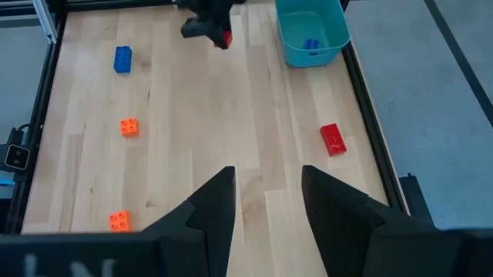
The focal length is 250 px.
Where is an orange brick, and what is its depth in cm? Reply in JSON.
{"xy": [119, 218], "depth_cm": 46.4}
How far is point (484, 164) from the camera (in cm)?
135.6
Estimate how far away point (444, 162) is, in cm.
135.9
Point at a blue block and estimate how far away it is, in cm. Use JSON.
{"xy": [122, 65], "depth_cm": 59.4}
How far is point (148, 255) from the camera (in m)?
0.035
